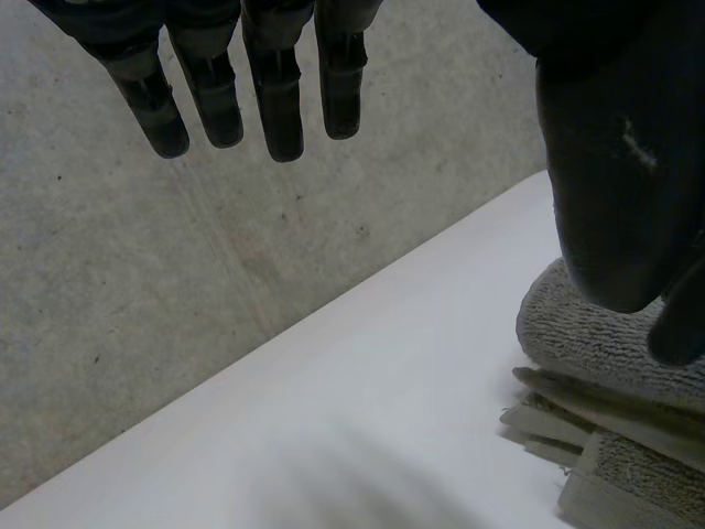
* **Euclidean distance point (453, 161) to point (216, 500) (centimetres):** 68.0
* **nearest pick (point (407, 53), point (115, 219)):** point (115, 219)
* **point (216, 500) depth (centimetres):** 32.3
